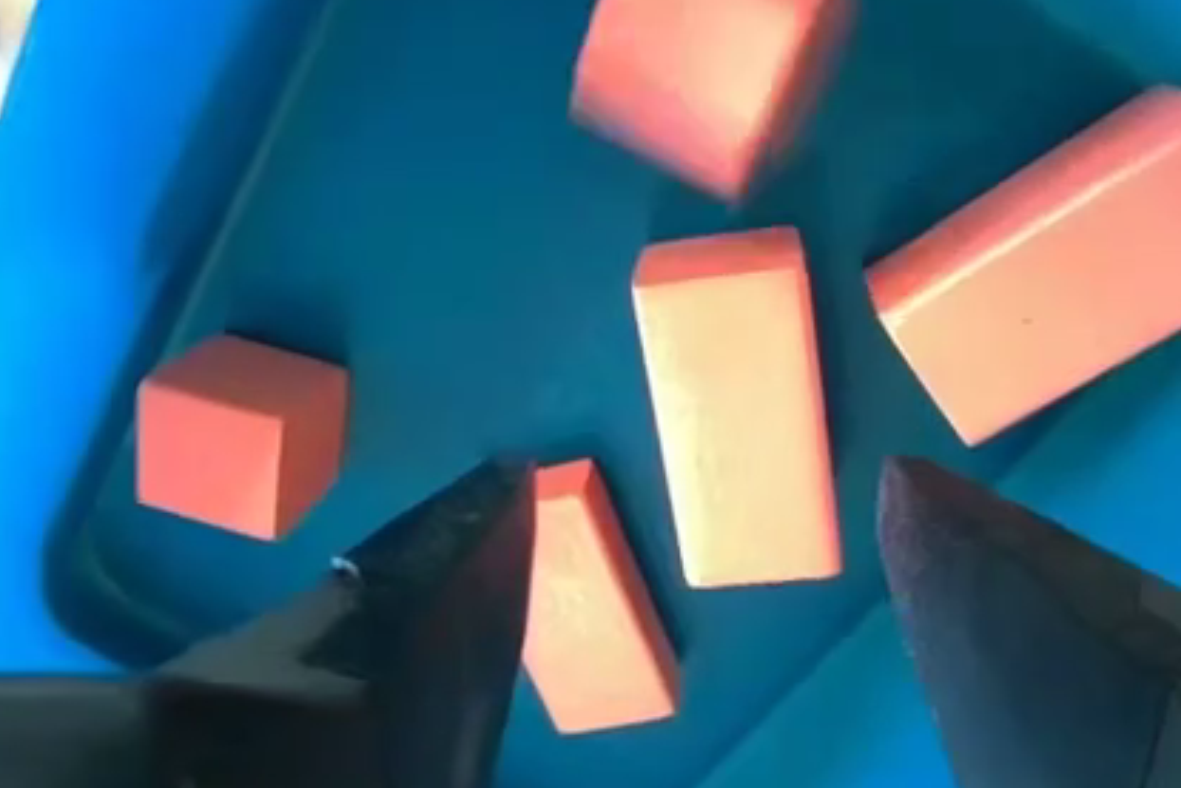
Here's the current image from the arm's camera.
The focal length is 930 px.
Prompt: Using pixel coordinates with the origin at the top-left corner, does the orange-red blocks have a smaller x value than the long bar?
Response: Yes.

Prompt: In this photo, which edge of the long bar faces toward the blurred orange-red cube near (x=707, y=24): right or left?
Response: Left.

Prompt: If pixels are streamed from the bottom row upward, does the orange-red blocks arrive before the blurred orange-red cube near (x=707, y=24)?
Response: Yes.

